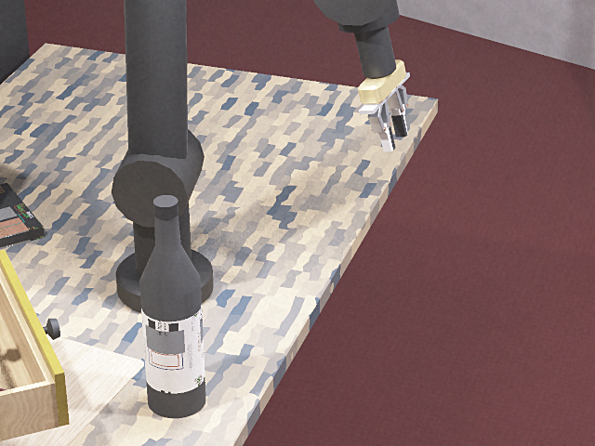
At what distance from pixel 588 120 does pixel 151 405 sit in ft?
9.402

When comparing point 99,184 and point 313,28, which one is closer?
point 99,184

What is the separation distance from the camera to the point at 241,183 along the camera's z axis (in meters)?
2.736

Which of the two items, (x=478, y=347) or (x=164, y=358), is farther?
(x=478, y=347)

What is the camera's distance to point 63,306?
2440 millimetres

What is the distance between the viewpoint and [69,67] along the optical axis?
3.104 m

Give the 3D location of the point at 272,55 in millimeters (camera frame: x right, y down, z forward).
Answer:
(-75, -509, 5240)

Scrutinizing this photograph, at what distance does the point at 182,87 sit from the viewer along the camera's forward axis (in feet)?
7.502

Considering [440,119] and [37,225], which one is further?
[440,119]

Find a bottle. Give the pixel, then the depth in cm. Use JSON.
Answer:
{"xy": [172, 321], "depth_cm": 213.7}

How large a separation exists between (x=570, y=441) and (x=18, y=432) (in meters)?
1.863

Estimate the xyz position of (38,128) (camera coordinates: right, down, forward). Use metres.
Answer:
(-0.435, -0.159, 2.903)

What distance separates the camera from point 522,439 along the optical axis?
3625mm

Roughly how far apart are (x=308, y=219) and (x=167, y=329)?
543 mm

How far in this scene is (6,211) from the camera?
2630 millimetres

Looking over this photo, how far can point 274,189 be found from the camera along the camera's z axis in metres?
2.720

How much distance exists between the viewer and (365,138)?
286.0cm

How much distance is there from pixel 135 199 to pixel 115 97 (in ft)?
2.291
